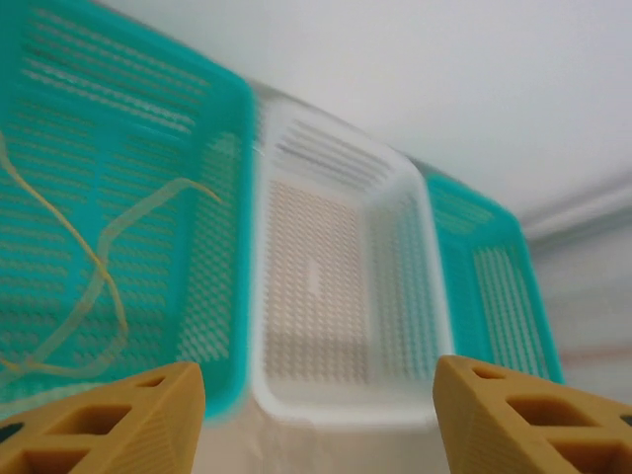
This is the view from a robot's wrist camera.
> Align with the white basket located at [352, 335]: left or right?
right
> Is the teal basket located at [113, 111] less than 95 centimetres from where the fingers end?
yes
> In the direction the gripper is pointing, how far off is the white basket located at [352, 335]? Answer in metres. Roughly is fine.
0.33
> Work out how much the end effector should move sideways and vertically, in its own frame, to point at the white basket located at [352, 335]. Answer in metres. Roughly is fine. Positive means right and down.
(0.05, 0.27)
